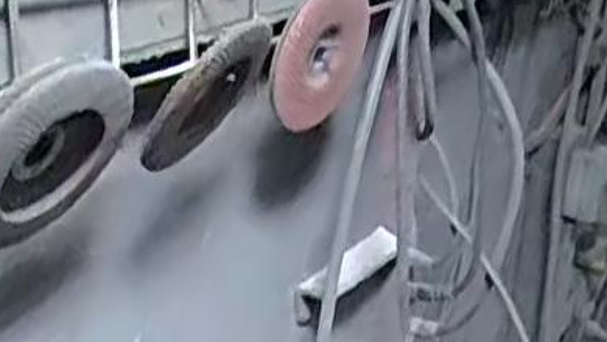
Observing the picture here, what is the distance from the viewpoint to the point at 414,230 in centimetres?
78.2

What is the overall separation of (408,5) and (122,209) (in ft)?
0.784

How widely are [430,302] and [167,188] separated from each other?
1.084ft

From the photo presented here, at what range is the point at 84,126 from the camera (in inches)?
16.01

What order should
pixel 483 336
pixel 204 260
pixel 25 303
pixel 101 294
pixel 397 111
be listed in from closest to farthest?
pixel 25 303
pixel 101 294
pixel 204 260
pixel 397 111
pixel 483 336

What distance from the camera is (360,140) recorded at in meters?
0.613

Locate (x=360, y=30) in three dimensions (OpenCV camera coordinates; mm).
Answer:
(36, -88, 577)

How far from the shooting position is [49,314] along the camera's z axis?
1.670 ft

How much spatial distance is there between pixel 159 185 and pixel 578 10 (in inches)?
31.95

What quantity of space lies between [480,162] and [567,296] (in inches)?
28.02

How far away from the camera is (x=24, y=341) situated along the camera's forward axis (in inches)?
19.58

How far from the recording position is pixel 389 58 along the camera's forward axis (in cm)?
64.6

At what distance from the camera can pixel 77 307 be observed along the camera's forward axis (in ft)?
1.732

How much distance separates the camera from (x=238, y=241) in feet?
2.129

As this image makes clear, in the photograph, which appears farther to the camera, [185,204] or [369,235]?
[369,235]

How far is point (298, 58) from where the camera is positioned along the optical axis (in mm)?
530

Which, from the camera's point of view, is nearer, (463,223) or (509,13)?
(463,223)

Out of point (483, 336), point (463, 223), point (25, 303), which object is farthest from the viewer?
point (483, 336)

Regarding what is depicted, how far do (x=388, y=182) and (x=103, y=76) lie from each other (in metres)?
0.405

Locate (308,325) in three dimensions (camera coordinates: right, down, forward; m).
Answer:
(0.004, 0.122, 0.723)

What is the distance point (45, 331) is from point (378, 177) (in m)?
0.325

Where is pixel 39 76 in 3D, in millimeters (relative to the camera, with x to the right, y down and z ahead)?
(-103, -37, 361)

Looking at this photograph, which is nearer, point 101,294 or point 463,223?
point 101,294
